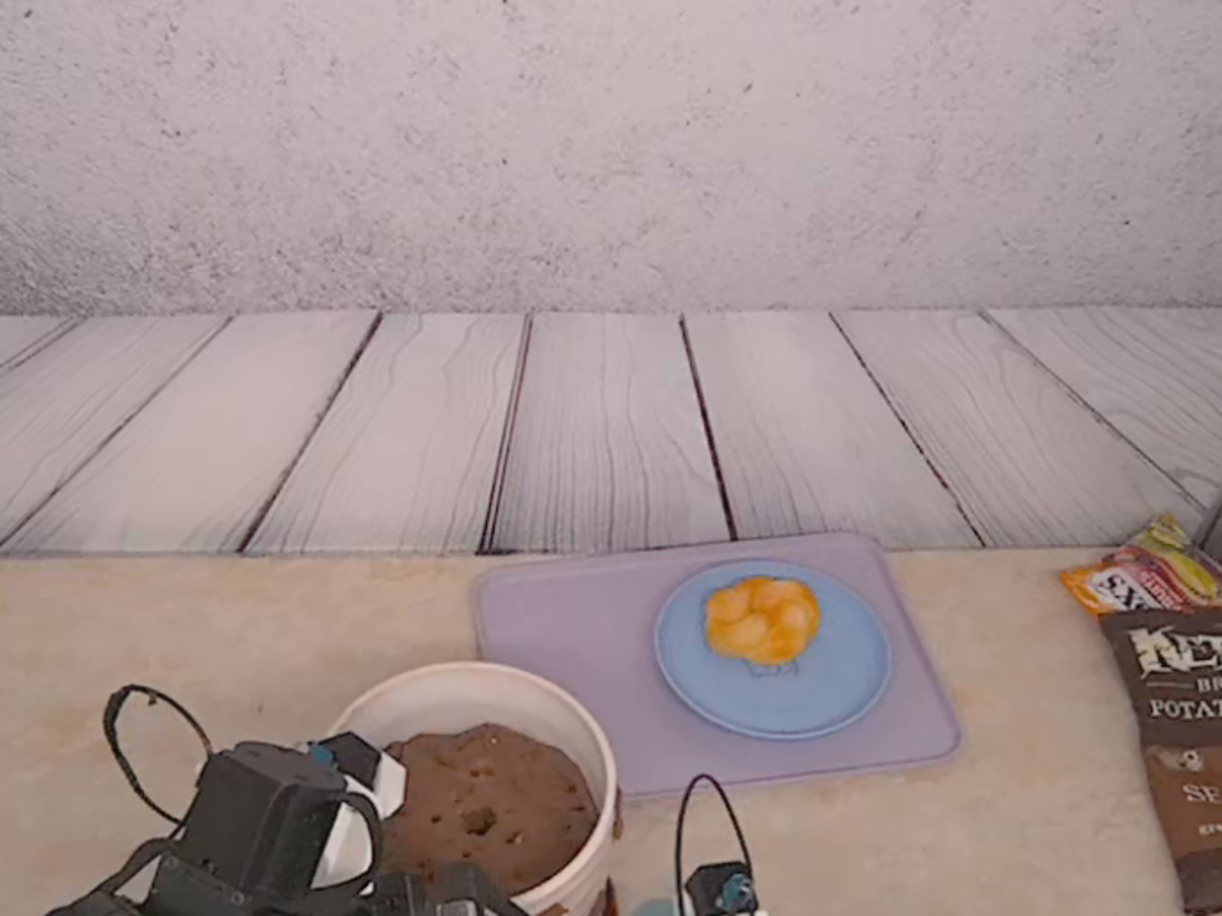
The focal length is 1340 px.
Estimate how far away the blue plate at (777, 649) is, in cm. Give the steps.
Endpoints: (659, 649), (895, 649)
Actual span ~ 19.9 cm
Span in pixels = 895 - 659 = 236 px
Distance = focal length * actual span / span in pixels = 1340 * 19.9 / 236 = 113.0 cm
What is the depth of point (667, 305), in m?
1.07
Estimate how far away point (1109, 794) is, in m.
1.06
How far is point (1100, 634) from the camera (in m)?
1.15
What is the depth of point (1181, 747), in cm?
106.4
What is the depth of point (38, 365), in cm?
111.5
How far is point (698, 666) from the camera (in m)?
1.14
